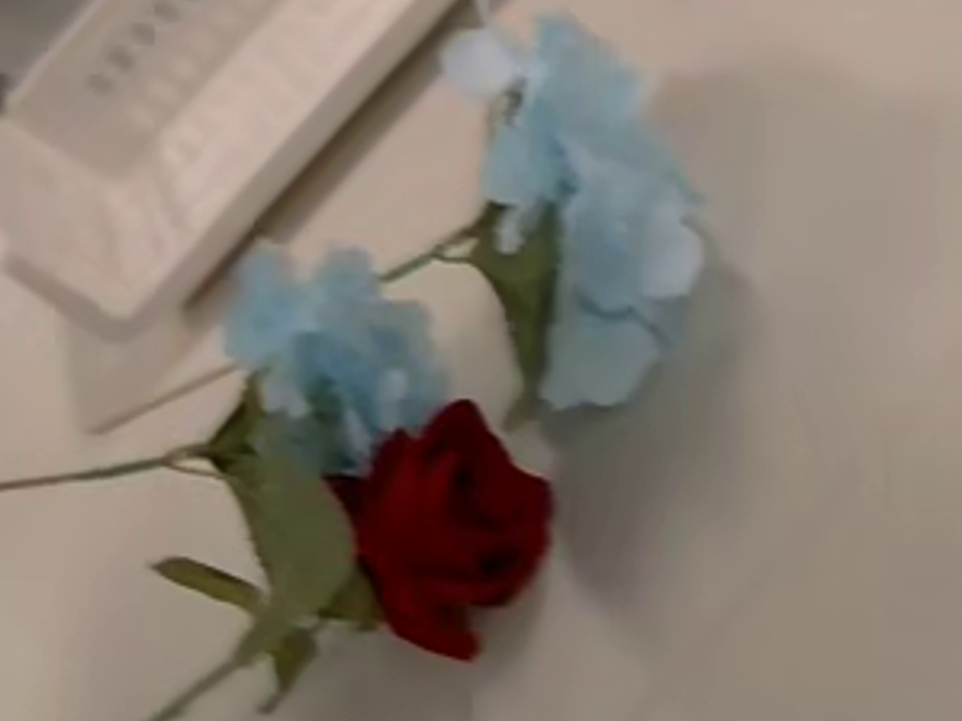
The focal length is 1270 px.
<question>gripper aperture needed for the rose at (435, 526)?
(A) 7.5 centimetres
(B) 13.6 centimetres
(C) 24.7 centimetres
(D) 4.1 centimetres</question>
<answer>A</answer>
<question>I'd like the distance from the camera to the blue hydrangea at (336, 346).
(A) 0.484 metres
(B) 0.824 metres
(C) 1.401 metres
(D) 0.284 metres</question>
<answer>A</answer>
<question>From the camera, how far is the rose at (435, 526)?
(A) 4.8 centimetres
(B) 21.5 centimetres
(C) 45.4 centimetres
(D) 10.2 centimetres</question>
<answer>C</answer>
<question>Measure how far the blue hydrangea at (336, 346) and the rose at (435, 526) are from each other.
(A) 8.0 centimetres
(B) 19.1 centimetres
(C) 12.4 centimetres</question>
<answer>A</answer>
